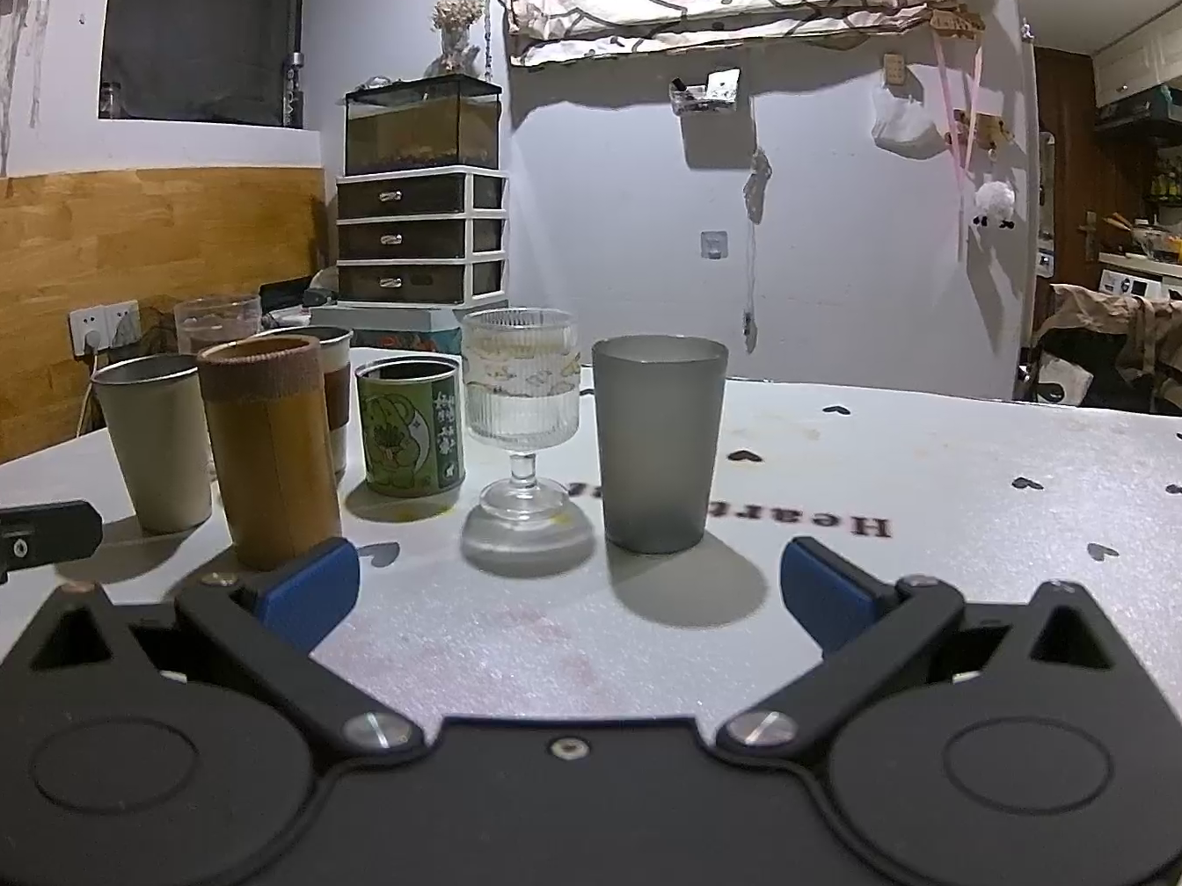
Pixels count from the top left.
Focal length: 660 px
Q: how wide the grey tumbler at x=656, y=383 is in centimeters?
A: around 6.3 centimeters
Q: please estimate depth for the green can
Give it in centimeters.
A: around 41.3 centimeters
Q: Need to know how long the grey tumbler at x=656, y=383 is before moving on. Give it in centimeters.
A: around 12.3 centimeters
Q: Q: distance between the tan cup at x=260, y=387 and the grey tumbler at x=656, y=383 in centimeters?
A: around 19.9 centimeters
